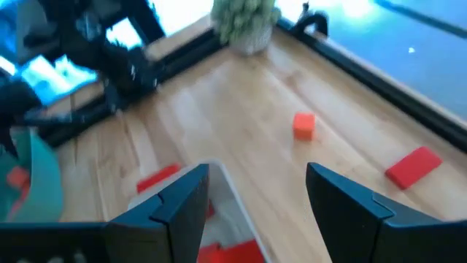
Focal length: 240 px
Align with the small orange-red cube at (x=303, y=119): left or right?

right

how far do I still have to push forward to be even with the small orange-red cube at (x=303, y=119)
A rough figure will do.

25 centimetres

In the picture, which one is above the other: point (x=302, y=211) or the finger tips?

the finger tips

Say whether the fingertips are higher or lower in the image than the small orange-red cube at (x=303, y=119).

lower

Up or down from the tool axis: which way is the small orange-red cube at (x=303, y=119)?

down

